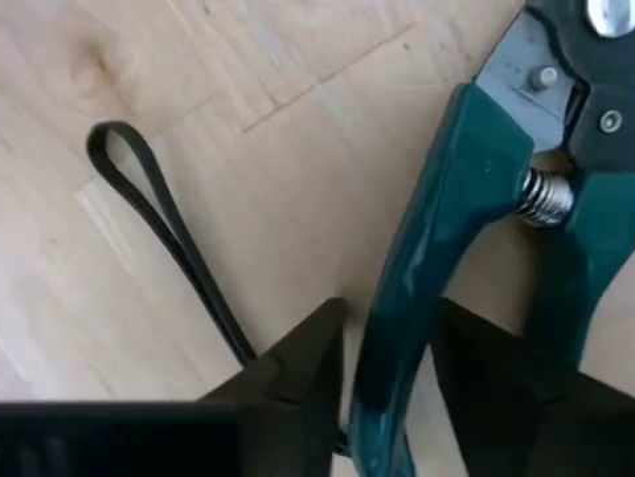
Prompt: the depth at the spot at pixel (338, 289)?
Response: I'd say 0.114 meters.

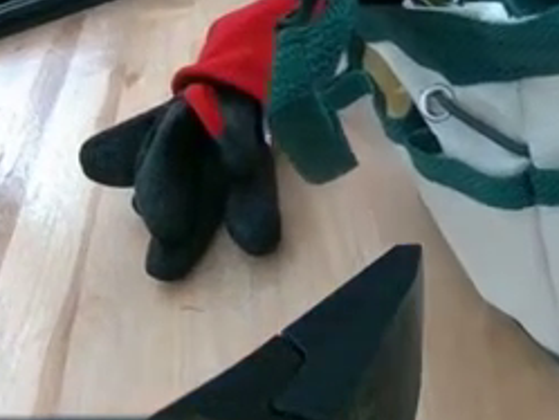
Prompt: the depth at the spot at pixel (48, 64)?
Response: I'd say 0.585 meters.

